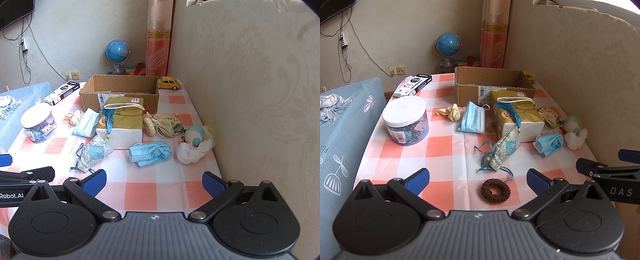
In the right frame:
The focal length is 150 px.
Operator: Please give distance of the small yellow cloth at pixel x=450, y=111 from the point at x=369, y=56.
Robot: 137.5 centimeters
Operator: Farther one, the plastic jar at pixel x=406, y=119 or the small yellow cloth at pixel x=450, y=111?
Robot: The small yellow cloth
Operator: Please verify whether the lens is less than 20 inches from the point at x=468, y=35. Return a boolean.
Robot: False
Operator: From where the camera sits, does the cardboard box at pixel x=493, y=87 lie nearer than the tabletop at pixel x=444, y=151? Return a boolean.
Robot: False
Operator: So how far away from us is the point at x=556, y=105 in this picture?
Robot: 46.3 centimeters
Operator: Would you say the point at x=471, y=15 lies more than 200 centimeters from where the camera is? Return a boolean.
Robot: False
